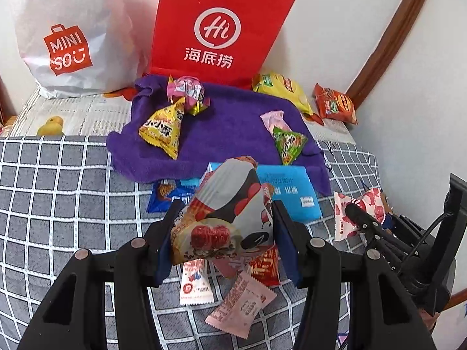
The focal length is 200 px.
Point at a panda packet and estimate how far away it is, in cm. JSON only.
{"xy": [226, 222], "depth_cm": 8.7}
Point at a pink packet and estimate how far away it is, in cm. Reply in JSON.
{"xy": [247, 296], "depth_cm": 18.6}
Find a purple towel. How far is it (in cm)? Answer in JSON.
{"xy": [229, 129], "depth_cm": 37.3}
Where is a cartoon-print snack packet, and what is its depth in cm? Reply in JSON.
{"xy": [370, 202], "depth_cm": 19.8}
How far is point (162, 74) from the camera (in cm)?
36.3
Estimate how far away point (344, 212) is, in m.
0.22
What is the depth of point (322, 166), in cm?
34.4
